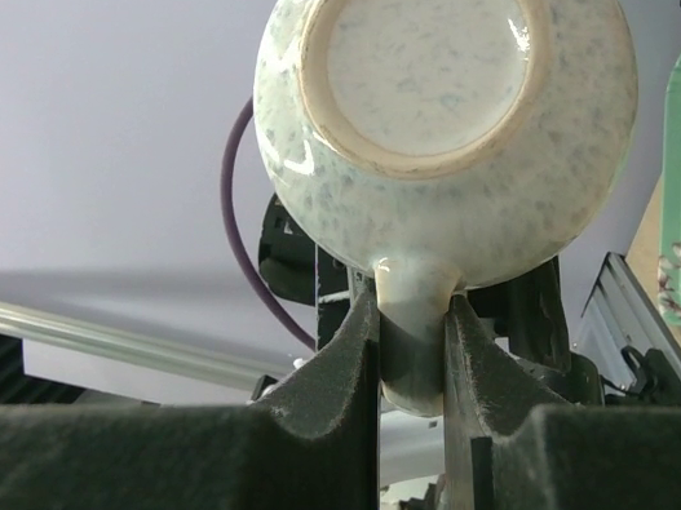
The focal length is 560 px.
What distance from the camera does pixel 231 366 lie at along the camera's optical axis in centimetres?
81.7

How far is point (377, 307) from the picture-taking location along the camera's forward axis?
0.13 meters

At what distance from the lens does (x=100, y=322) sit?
0.86 meters

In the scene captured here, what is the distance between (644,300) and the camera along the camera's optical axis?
55.3cm

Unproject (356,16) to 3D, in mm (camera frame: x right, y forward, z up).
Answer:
(3, 115, 49)

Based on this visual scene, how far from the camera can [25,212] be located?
2.630ft

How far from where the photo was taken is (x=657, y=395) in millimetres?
461

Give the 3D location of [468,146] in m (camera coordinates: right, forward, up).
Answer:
(0.025, 0.108, 0.021)

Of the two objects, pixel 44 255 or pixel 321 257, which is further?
pixel 44 255

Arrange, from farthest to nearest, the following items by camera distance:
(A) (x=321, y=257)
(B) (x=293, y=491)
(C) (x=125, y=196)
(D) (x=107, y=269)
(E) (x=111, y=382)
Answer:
(E) (x=111, y=382), (D) (x=107, y=269), (C) (x=125, y=196), (A) (x=321, y=257), (B) (x=293, y=491)

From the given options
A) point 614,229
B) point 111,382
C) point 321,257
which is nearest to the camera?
point 321,257

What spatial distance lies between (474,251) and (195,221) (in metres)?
0.67

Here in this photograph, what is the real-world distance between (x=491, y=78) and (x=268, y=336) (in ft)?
2.40

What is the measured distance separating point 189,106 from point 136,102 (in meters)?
0.07

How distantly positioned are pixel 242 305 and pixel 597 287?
1.561ft

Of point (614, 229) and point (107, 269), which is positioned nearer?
point (614, 229)

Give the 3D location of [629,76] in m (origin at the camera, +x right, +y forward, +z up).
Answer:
(0.062, 0.111, 0.038)

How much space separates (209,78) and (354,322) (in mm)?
612

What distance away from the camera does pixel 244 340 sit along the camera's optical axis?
823mm

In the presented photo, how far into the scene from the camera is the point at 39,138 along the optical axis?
0.75 meters

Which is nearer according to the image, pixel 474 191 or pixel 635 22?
pixel 474 191

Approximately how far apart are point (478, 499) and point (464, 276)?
0.07m

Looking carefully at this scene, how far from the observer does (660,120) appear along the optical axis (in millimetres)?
584
